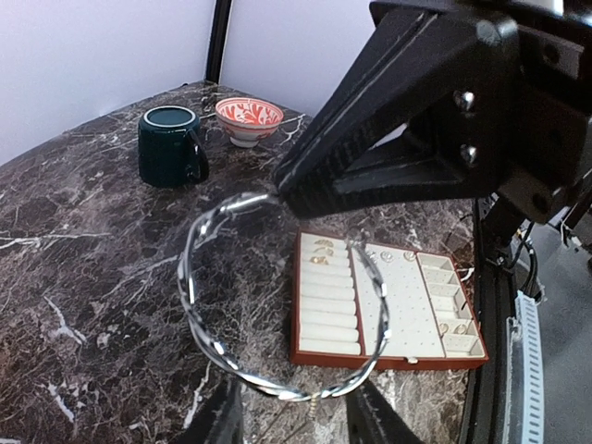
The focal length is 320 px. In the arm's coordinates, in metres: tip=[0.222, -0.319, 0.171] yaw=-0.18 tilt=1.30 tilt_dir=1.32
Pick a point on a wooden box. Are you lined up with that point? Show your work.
Wooden box: pixel (437, 335)
Going straight down, the gripper lands: below the image
Gap right in the image ≈ 0.182 m
Gap up in the image ≈ 0.109 m
Image right, in the arm's axes = (cos(yaw), sin(yaw)) = (cos(-0.18), sin(-0.18)) = (0.984, -0.179)
Image up, in the arm's axes = (-sin(yaw), cos(yaw)) = (0.179, 0.984)
Move = gap right · image right + gap up · image up = 0.182 · (0.984, -0.179) + 0.109 · (0.179, 0.984) = (0.199, 0.075) m
New position = tip + move = (0.222, -0.319) + (0.199, 0.075) = (0.421, -0.244) m
Length of the move = √(0.199² + 0.075²) = 0.213 m
Lined up (within 0.02 m)? 0.213 ≥ 0.02, so no
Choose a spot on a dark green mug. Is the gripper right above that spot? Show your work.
Dark green mug: pixel (171, 156)
Going straight down, the gripper lands: below the image
Gap right in the image ≈ -0.129 m
Gap up in the image ≈ 0.307 m
Image right, in the arm's axes = (cos(yaw), sin(yaw)) = (cos(-0.18), sin(-0.18)) = (0.984, -0.179)
Image up, in the arm's axes = (-sin(yaw), cos(yaw)) = (0.179, 0.984)
Move = gap right · image right + gap up · image up = -0.129 · (0.984, -0.179) + 0.307 · (0.179, 0.984) = (-0.072, 0.325) m
New position = tip + move = (0.222, -0.319) + (-0.072, 0.325) = (0.150, 0.006) m
Length of the move = √((-0.072)² + 0.325²) = 0.333 m
Lined up (within 0.02 m)? 0.333 ≥ 0.02, so no
